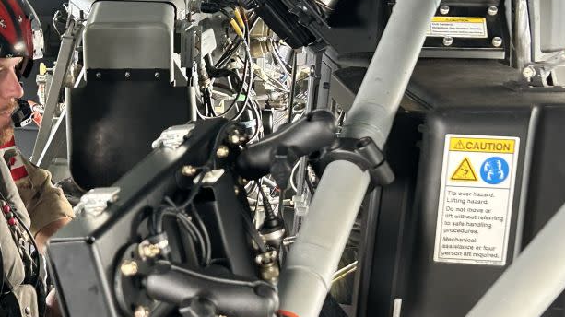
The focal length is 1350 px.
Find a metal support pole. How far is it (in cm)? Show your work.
Position in the image: (56, 90)
Endpoints: (36, 164), (75, 22)
Apparent size = √((75 - 36)² + (164 - 22)²) = 147 px
Real size ≈ 36.4 cm
Distance from the camera = focal length · real size / apparent size = 1350 · 36.4 / 147 = 334.3 cm
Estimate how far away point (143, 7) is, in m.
2.81
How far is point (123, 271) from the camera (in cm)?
124.8
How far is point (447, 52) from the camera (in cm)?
158.4
